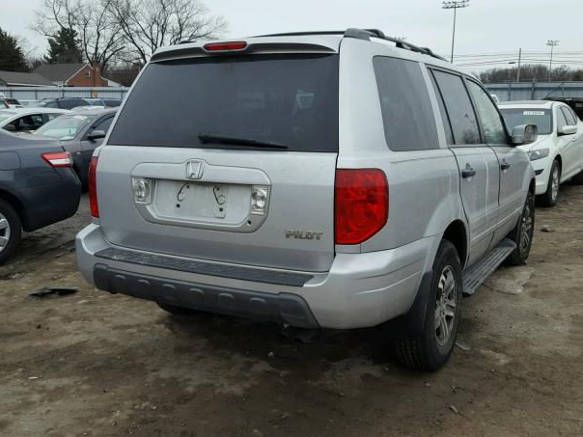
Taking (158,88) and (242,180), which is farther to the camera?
(158,88)

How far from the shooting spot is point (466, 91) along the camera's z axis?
13.9ft

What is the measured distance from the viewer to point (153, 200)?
3.05 m

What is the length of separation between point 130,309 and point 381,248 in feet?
8.52

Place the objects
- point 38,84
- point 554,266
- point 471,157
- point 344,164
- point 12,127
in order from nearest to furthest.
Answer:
point 344,164 → point 471,157 → point 554,266 → point 12,127 → point 38,84

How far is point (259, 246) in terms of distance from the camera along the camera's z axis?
2779 mm

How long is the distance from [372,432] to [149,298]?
1332 mm

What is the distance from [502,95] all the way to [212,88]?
36008mm

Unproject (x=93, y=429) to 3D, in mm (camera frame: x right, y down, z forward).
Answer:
(-989, 1055, 2892)

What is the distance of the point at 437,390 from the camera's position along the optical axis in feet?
10.8

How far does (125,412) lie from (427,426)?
1.56 meters

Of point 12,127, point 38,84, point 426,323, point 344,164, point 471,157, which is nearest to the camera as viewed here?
point 344,164

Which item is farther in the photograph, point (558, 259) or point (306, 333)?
point (558, 259)

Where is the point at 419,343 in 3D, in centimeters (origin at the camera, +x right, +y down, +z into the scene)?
(71, 70, 321)

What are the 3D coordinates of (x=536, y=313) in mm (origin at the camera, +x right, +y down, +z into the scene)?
(1922, 743, 4514)

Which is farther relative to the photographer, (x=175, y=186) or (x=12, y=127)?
(x=12, y=127)

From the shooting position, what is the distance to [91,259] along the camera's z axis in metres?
3.25

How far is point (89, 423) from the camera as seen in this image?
2.94 meters

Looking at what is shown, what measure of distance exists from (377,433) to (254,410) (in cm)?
66

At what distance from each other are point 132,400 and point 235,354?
780 mm

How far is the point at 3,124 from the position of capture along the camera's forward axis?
11.4m

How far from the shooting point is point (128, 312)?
4.51 m

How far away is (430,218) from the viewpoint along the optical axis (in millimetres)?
3061
